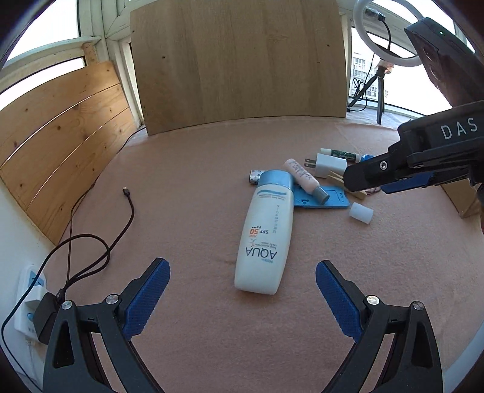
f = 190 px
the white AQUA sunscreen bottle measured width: 46 millimetres
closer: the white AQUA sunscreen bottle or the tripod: The white AQUA sunscreen bottle
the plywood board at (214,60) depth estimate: 341 millimetres
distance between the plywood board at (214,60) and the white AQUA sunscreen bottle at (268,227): 415 millimetres
